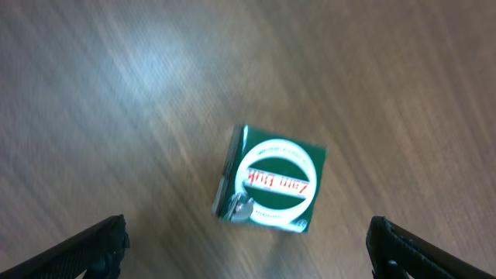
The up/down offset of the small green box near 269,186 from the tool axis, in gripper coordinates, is 2.9 cm down.
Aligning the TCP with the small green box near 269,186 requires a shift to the right.
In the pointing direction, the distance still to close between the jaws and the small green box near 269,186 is 6.6 cm.
